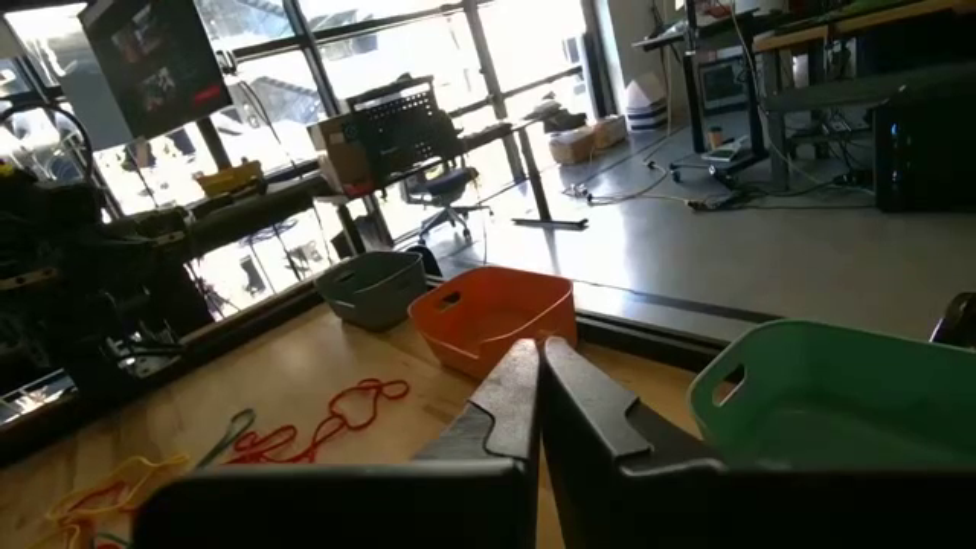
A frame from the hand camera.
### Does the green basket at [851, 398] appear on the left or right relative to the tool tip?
right

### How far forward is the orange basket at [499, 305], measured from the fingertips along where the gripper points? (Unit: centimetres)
approximately 38 cm

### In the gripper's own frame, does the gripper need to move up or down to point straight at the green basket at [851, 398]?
down

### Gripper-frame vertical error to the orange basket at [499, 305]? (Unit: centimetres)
down: 15 cm

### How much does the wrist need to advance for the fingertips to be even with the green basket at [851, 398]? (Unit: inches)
approximately 5 in

